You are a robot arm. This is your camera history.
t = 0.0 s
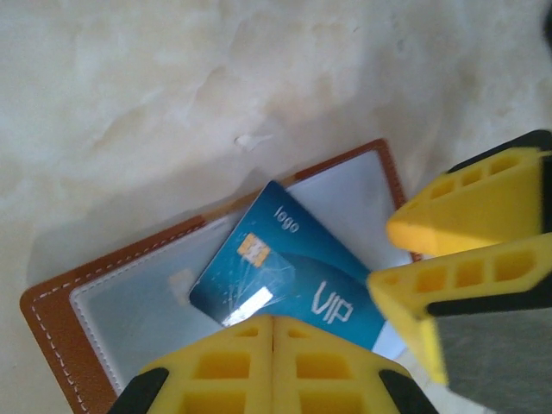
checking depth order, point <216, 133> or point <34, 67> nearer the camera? It's point <34, 67>.
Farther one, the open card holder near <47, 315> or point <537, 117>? Point <537, 117> is further.
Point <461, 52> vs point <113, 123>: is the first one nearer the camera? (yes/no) No
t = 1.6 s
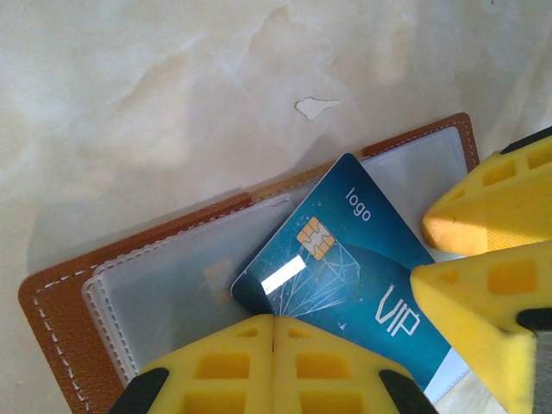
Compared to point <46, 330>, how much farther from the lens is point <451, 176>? It's 62 mm deeper.
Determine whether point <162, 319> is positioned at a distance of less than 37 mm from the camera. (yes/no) No
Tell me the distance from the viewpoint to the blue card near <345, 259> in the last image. About 103 mm from the camera.
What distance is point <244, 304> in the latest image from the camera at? Estimated at 91 mm.
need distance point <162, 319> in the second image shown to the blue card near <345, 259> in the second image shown I get 54 mm.
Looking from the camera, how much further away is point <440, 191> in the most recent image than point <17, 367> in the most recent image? The gap is 61 mm.
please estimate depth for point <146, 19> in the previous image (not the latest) I'd estimate 118 mm.
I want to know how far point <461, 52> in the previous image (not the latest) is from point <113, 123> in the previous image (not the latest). Looks like 218 mm.
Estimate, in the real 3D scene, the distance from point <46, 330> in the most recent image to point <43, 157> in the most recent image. I get 39 mm.
